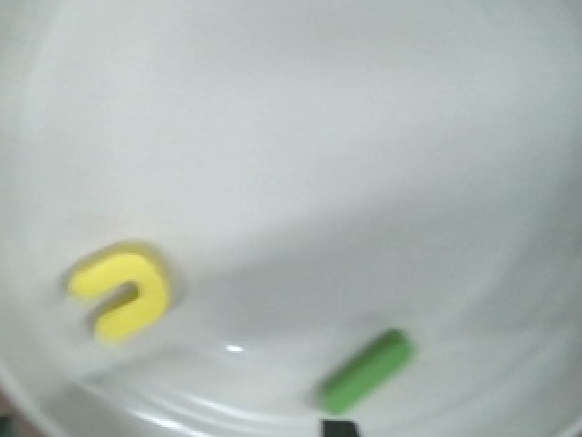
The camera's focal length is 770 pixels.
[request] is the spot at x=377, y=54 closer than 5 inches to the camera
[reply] no
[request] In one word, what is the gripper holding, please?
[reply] Nothing
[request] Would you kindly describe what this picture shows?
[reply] A yellow curved piece and a green bar-shaped piece lie on a shiny, whitish rounded surface, with a small dark shape at the bottom edge.
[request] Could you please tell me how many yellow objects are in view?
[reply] Just one
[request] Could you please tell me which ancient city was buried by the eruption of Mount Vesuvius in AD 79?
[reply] The Roman city of Pompeii was buried by that eruption.
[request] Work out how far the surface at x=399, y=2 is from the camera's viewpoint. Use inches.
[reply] 7.7
